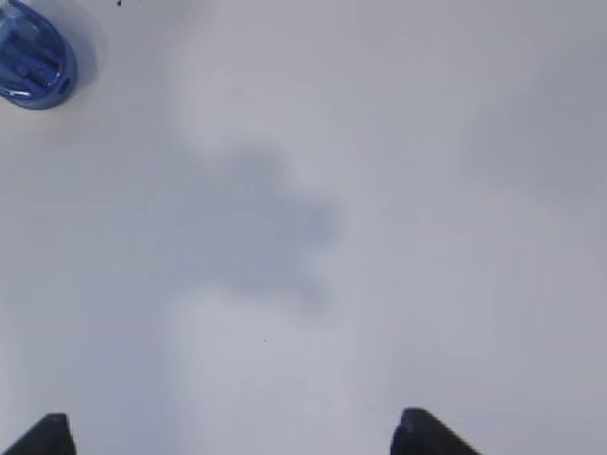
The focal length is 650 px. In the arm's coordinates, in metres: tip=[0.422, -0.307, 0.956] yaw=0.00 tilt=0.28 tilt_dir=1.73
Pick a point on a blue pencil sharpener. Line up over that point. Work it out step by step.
Blue pencil sharpener: at (21, 56)
Spot straight below the gripper: (238, 294)
Gap right in the image ~ -0.088 m
Gap up in the image ~ 0.098 m
Image right, in the arm's axes = (cos(yaw), sin(yaw)) = (cos(0.00), sin(0.00)) = (1.000, 0.000)
Image up, in the arm's axes = (-sin(yaw), cos(yaw)) = (0.000, 1.000)
Move = gap right * image right + gap up * image up = -0.088 * (1.000, 0.000) + 0.098 * (0.000, 1.000) = (-0.088, 0.098) m
New position = tip + move = (0.422, -0.307) + (-0.088, 0.098) = (0.334, -0.209) m
Distance to move = sqrt((-0.088)**2 + 0.098**2) = 0.132 m
Lined up already (within 0.02 m)? 0.132 >= 0.02, so no
